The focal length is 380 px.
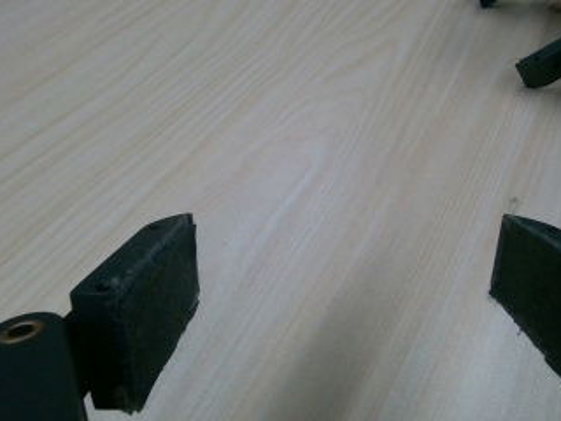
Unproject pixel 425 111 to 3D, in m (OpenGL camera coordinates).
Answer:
(0.087, 0.060, -0.222)

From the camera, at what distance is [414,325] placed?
0.512 feet

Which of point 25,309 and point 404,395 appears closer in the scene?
point 404,395

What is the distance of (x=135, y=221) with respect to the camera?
7.39 inches

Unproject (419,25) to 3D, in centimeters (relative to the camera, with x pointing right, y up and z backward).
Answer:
(10.2, 13.5, -27.0)

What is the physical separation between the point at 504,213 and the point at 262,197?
122 mm

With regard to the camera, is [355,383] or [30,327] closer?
[30,327]

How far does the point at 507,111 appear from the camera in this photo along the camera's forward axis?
22.1 centimetres

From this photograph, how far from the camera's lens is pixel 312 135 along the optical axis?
21.5 cm

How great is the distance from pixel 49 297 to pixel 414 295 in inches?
6.17

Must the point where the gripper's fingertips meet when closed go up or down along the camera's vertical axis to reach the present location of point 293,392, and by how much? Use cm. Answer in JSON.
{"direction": "down", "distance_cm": 6.2}

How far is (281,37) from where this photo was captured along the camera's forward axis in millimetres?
265

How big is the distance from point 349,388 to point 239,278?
6.5cm

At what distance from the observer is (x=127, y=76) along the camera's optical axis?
0.246 metres

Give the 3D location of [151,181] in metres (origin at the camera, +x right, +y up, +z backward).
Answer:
(-0.065, 0.015, -0.201)

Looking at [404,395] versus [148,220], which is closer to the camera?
[404,395]

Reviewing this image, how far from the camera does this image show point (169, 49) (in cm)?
26.0

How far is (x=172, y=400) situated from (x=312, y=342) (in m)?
0.057

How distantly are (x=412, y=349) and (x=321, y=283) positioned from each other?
46 millimetres

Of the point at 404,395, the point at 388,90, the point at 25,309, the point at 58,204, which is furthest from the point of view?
the point at 388,90

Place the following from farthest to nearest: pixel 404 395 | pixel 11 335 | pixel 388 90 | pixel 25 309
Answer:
pixel 388 90
pixel 25 309
pixel 404 395
pixel 11 335

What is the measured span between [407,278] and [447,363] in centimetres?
3.8

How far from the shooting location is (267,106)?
0.228 meters

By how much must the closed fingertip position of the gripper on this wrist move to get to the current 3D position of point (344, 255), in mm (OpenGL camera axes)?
(11, -13, -62)

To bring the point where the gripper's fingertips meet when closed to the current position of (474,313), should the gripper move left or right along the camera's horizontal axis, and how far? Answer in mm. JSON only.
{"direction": "right", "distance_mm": 64}

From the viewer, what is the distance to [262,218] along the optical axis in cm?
18.6

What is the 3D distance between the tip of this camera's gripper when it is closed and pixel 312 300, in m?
0.060
